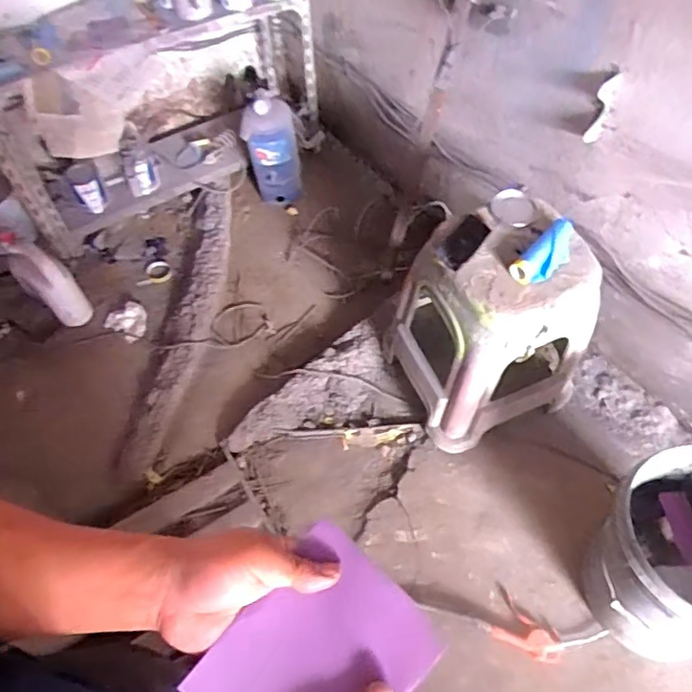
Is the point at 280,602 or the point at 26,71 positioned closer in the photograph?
the point at 280,602

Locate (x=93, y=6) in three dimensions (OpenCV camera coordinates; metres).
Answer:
(-0.664, -0.893, 1.482)

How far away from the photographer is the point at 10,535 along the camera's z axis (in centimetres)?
35.3

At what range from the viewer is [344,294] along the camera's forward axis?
1751mm

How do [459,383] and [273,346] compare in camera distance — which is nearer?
[459,383]

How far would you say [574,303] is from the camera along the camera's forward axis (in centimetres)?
108.9

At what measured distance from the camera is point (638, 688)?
1.092m

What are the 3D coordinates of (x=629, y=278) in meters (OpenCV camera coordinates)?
(0.664, -0.158, 1.321)

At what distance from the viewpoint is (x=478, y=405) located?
48.93 inches

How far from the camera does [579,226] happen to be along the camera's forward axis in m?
1.379

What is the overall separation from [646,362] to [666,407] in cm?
12.3

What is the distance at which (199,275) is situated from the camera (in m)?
1.733

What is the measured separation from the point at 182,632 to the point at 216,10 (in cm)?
157.6

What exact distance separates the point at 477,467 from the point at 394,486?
21.2 cm

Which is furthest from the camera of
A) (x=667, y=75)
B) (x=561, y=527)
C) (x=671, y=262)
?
(x=561, y=527)

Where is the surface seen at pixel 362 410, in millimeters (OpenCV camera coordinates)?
(45, 173, 1513)

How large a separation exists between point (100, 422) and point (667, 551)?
138.5cm

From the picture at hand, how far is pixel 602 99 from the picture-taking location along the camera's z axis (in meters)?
1.147

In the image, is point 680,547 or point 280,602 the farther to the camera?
point 680,547

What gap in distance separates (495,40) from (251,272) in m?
0.965

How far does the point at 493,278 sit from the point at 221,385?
32.83 inches

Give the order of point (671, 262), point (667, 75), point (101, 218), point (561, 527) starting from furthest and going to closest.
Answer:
point (101, 218), point (561, 527), point (671, 262), point (667, 75)

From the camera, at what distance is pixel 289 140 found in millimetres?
1704
